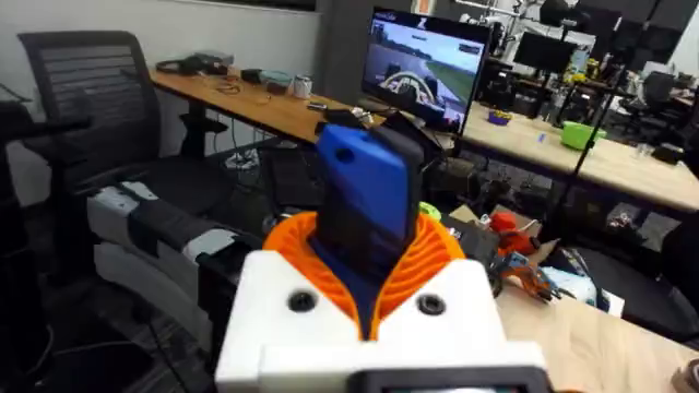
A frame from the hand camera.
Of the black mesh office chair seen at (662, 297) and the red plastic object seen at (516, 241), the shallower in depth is the red plastic object.
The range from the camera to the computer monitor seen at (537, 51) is one hundred ninety-four inches.
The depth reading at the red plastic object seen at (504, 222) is forty-six inches.
